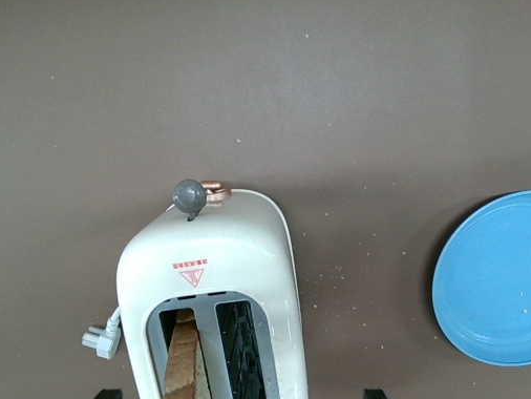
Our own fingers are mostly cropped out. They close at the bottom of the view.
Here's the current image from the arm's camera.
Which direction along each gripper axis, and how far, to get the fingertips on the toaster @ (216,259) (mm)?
Left 26 mm, then up 41 mm, then forward 118 mm.

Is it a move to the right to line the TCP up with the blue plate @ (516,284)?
Yes.

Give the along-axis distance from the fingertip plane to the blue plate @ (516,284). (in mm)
Around 290 mm.

